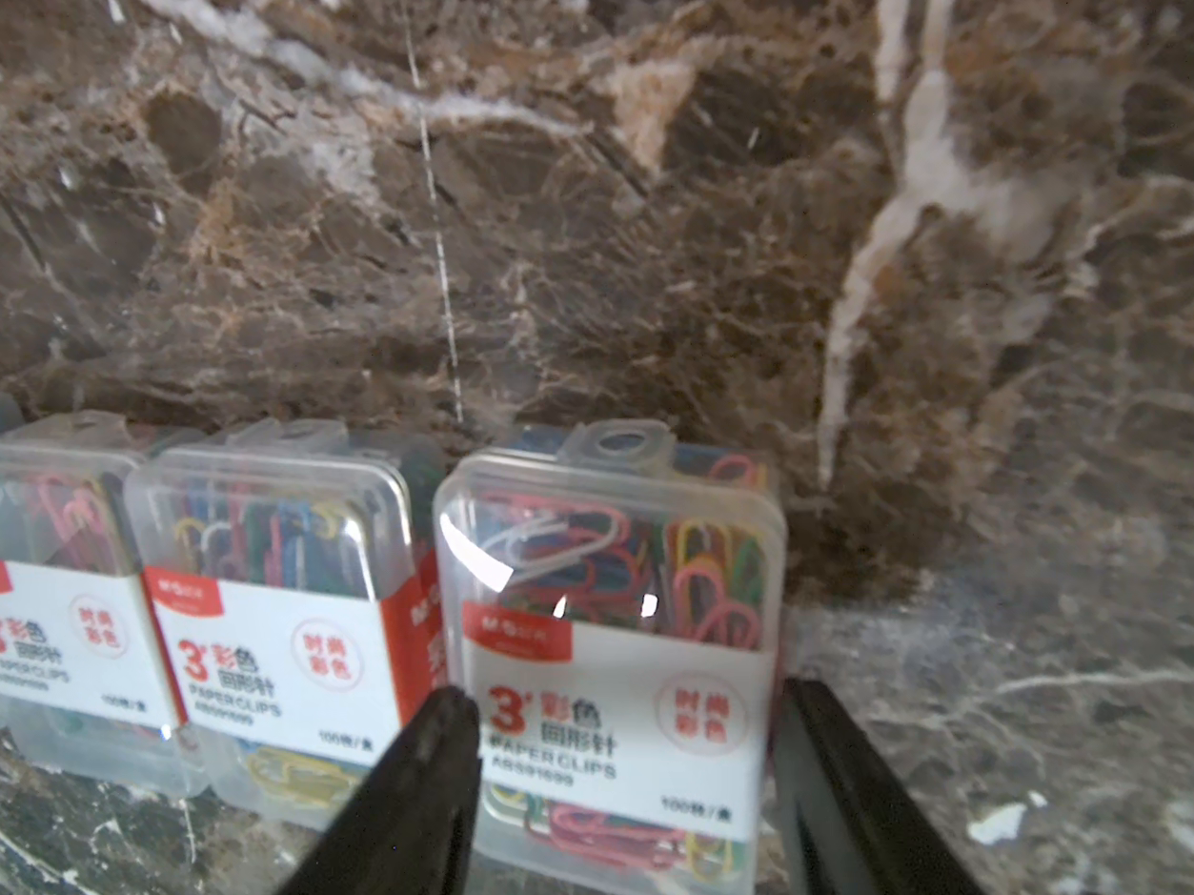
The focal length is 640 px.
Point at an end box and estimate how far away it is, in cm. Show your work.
Position in the image: (612, 625)
Edge pixels: (449, 655), (778, 673)
Span in pixels = sqrt((778 - 449)^2 + (673 - 655)^2) = 329 px
Actual span: about 5.0 cm
Depth = focal length * actual span / span in pixels = 640 * 5.0 / 329 = 9.7 cm
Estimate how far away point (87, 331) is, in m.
0.13
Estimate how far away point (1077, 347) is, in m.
0.09
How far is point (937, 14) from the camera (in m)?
0.08
